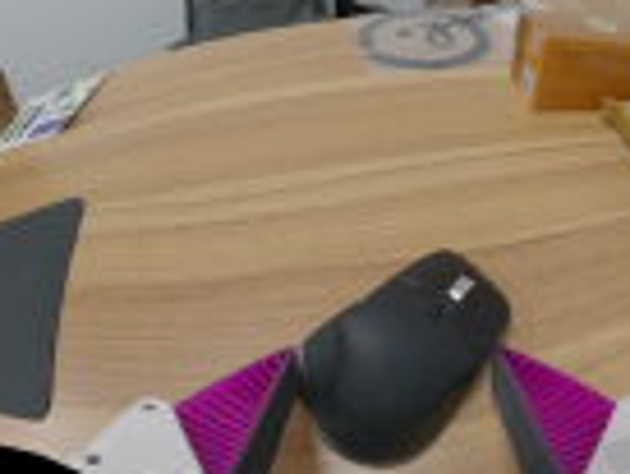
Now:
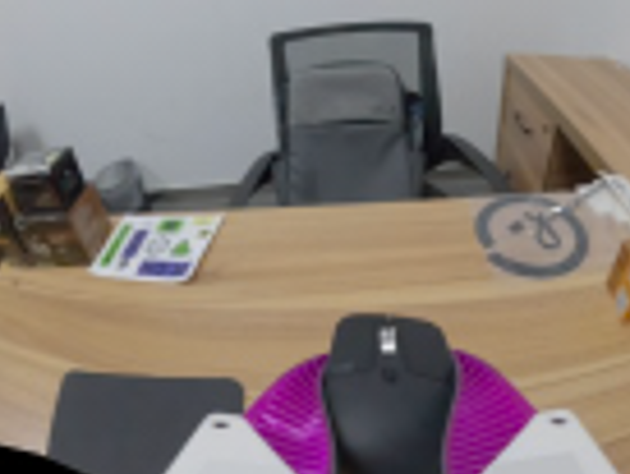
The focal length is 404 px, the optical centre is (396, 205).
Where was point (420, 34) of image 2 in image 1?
out of view
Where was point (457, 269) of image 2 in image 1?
[329, 68]
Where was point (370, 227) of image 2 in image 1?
[244, 50]
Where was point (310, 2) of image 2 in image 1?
out of view
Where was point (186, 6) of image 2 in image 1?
out of view
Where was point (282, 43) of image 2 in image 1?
out of view
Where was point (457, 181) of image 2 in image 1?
hidden
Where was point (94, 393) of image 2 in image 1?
out of view
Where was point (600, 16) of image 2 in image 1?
out of view
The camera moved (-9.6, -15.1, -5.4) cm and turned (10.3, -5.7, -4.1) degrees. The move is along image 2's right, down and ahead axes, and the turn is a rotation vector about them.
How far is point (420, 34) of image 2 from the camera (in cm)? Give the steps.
Match in image 1: out of view, so can't triangulate
Estimated depth ≈ 98.7 cm
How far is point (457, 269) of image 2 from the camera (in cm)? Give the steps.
Match in image 1: (329, 68)
Lens distortion: too large to triangulate
Estimated depth ≈ 48.6 cm
